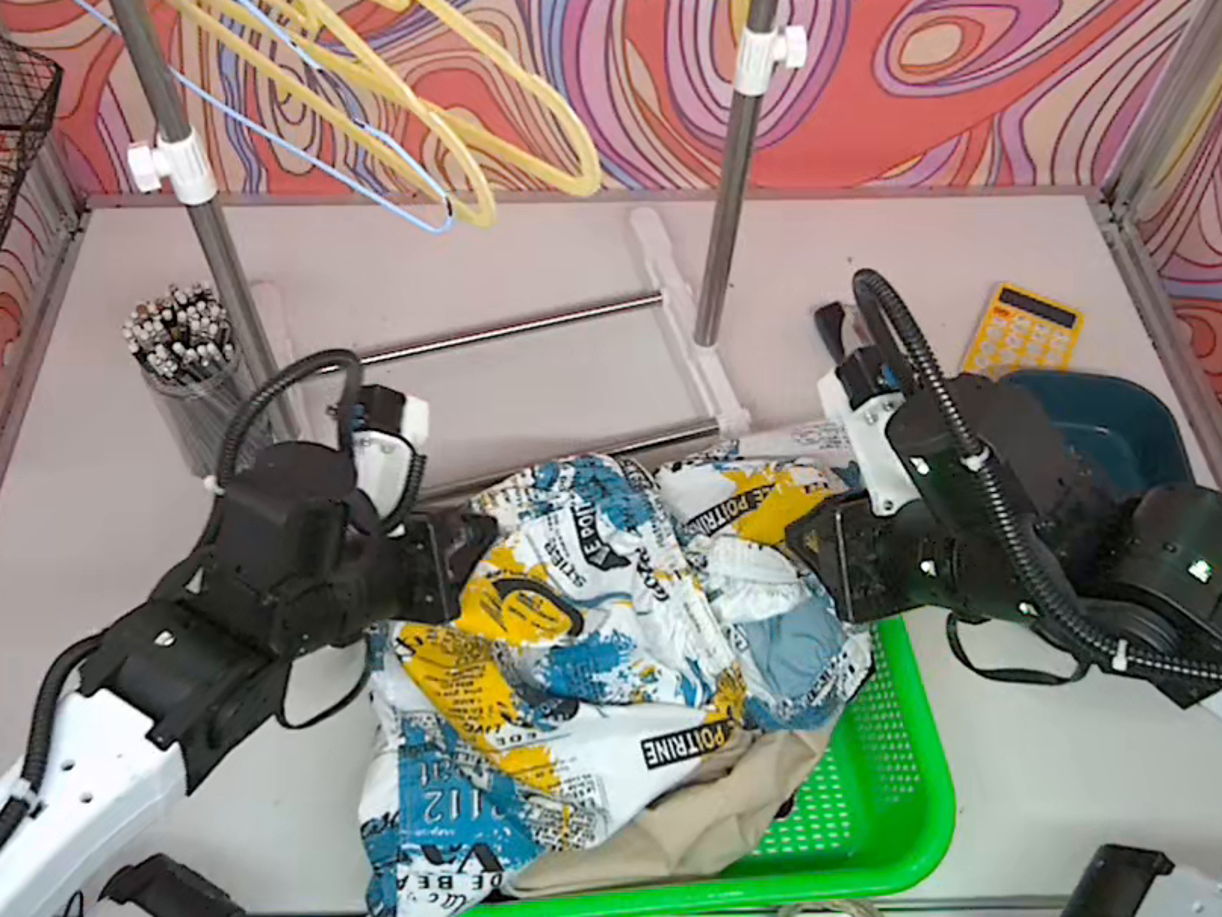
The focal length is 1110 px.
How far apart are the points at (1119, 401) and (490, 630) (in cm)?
61.5
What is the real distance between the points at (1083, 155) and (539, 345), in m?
0.662
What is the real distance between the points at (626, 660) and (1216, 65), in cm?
84.3
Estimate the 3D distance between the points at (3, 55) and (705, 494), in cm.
63.5
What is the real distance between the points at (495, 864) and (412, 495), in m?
0.254
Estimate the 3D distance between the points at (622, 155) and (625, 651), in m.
0.625
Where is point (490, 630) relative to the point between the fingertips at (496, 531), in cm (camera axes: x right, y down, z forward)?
-0.2, 5.8, -3.4
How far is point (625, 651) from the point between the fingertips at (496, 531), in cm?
11.8
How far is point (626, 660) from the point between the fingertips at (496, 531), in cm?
12.6
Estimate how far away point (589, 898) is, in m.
0.723
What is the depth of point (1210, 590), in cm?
45.6
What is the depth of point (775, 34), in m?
0.764
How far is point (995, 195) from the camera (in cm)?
127.0
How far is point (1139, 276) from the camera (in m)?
1.211
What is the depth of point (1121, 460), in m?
1.005
